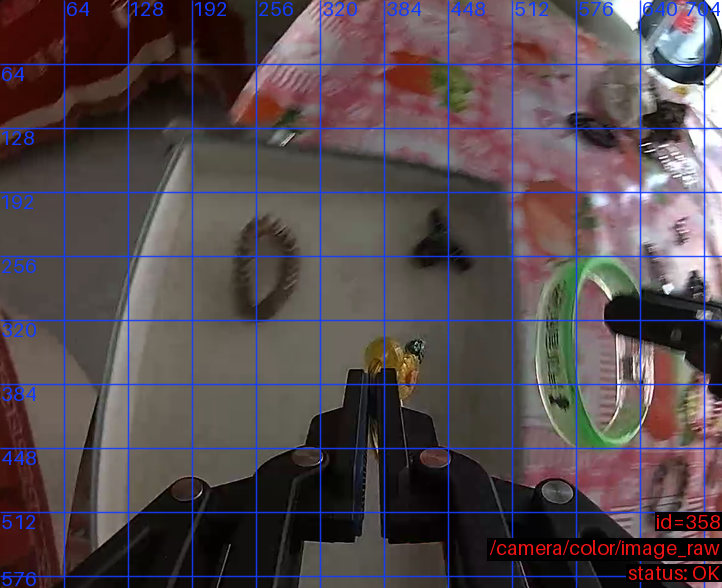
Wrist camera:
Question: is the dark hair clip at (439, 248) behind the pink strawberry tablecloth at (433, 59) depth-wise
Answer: no

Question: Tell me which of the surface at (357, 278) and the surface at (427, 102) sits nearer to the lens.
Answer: the surface at (357, 278)

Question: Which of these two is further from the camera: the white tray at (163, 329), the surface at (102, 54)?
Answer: the surface at (102, 54)

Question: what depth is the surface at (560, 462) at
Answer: 0.207 metres

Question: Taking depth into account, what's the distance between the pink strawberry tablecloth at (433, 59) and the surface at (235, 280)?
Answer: 0.289 metres

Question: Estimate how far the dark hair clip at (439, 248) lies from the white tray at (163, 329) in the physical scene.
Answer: 0.169 metres

